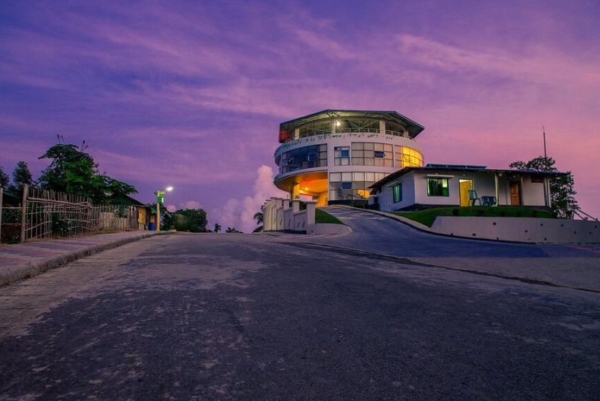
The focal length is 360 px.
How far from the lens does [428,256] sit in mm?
9753

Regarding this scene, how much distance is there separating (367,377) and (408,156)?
1891 inches

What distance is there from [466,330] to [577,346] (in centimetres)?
76

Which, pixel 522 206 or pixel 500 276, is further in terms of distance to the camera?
pixel 522 206

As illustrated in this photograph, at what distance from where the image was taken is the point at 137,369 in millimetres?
2165

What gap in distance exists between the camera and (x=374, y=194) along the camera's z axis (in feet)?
138

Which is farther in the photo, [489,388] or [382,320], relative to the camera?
[382,320]

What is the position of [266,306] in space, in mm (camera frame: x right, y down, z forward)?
(-345, 1074, 3697)

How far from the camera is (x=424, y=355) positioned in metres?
2.51

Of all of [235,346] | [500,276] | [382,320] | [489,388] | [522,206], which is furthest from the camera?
[522,206]

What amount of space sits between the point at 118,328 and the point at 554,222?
78.3ft

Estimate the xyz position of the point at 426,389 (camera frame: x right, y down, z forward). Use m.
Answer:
(0.71, 1.05, 2.03)

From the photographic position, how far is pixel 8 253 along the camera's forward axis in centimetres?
680

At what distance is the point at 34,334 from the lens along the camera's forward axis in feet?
9.12

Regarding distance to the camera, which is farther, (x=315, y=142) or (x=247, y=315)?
(x=315, y=142)

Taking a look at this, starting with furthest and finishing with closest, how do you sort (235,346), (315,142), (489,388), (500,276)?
(315,142), (500,276), (235,346), (489,388)

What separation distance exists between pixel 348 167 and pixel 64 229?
35.6 meters

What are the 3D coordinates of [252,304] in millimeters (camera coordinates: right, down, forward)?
(-495, 1070, 3754)

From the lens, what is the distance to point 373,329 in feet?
9.97

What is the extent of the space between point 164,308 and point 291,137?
5008 centimetres

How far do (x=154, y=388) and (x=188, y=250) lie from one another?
740cm

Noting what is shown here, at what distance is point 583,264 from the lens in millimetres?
8224

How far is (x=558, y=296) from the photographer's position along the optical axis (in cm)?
468
